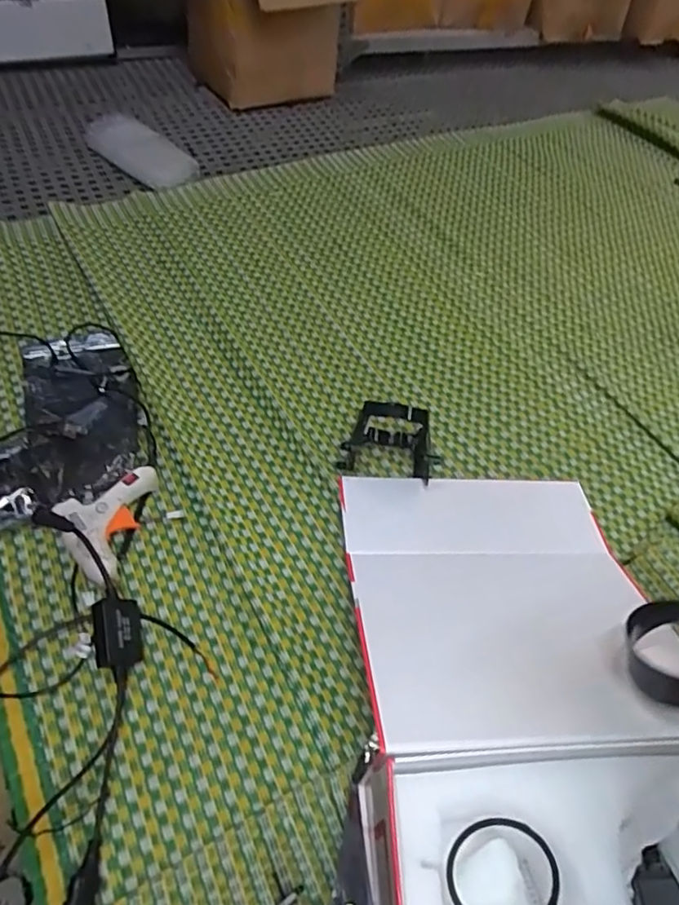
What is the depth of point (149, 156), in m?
0.971
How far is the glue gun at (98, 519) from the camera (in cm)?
58.6
